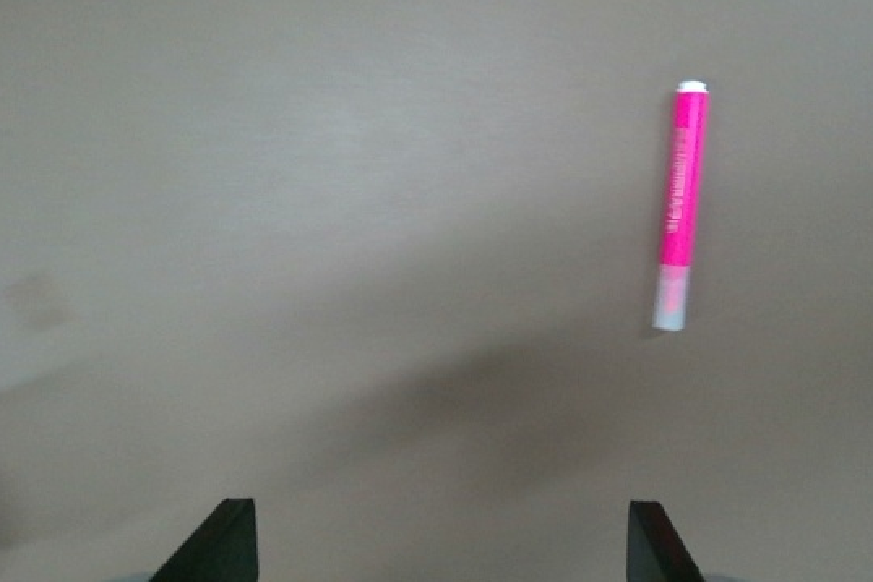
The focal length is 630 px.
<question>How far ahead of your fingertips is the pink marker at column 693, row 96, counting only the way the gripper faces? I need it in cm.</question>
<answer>around 17 centimeters</answer>
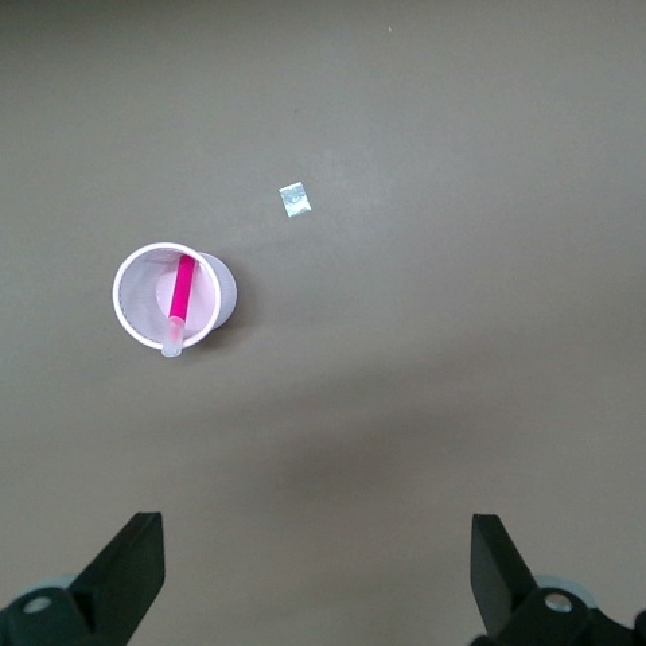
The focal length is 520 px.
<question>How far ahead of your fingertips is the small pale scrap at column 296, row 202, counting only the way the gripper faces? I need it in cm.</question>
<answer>around 37 centimeters</answer>
